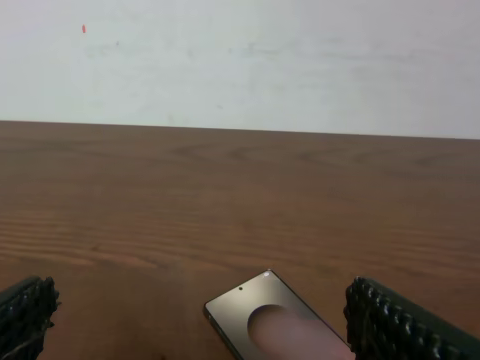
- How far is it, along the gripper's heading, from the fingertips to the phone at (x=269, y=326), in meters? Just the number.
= 0.111
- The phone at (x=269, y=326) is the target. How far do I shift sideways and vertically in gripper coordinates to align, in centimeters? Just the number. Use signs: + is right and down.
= (5.5, 14.7)
